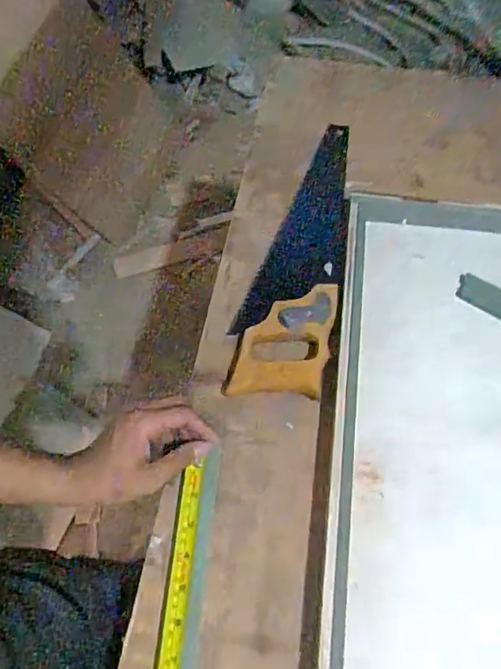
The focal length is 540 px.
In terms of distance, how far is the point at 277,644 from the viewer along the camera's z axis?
1.429ft

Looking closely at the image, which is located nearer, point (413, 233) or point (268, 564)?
point (268, 564)

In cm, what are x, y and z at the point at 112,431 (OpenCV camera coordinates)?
(-12.1, 8.5, 47.1)

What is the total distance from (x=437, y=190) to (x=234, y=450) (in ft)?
1.430

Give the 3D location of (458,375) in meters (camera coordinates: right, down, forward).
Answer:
(0.212, 0.042, 0.547)

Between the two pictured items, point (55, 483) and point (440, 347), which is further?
point (440, 347)

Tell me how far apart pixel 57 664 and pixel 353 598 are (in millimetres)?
241

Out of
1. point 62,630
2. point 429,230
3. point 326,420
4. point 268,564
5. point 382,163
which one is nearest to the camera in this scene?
point 62,630

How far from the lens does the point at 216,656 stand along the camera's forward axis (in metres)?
0.436

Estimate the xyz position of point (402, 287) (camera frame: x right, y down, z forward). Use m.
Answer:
(0.168, -0.052, 0.592)

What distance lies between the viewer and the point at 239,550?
1.559 feet

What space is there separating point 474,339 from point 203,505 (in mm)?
328

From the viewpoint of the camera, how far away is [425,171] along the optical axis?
697 millimetres

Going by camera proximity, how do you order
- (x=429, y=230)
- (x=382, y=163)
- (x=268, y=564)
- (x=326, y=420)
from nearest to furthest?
(x=268, y=564) → (x=326, y=420) → (x=429, y=230) → (x=382, y=163)

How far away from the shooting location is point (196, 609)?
45.1 cm

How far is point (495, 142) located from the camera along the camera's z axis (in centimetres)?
68.9

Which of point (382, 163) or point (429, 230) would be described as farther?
point (382, 163)

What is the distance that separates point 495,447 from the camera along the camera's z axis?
1.643 ft

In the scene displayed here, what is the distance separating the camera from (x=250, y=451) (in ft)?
1.698

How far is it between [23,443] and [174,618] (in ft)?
0.622

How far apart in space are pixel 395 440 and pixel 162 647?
0.873ft

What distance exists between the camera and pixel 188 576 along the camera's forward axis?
0.455 metres

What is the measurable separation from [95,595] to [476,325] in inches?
17.96
